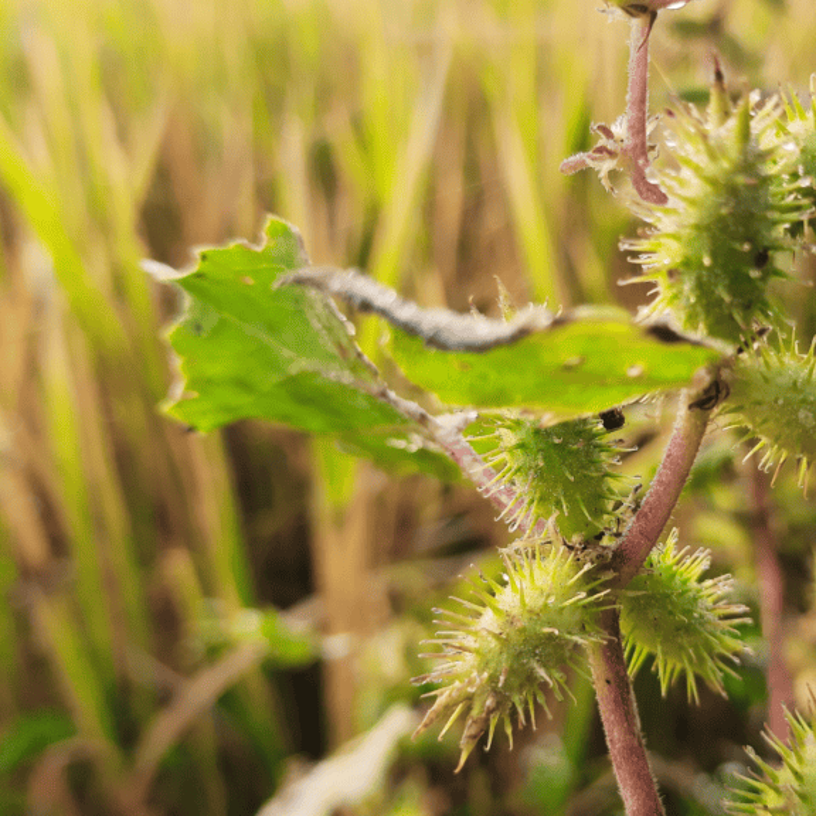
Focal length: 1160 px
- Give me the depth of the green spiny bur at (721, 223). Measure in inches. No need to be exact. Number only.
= 4
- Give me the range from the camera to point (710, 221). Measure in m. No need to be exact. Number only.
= 0.11
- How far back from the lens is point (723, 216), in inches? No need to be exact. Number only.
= 4
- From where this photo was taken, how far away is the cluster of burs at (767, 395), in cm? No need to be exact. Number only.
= 12
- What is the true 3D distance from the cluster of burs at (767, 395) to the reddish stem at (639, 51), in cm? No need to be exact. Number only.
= 4
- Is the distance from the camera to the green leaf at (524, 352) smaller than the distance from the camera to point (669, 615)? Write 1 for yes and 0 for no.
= 1
